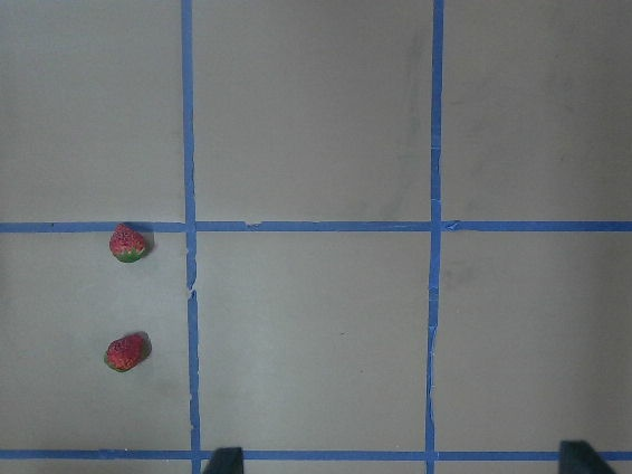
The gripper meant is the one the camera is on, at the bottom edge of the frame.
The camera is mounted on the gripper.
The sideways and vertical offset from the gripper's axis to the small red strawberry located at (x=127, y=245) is 9.3in left and 1.8in up.
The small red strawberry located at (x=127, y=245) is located 16.4in from the end effector's fingertips.
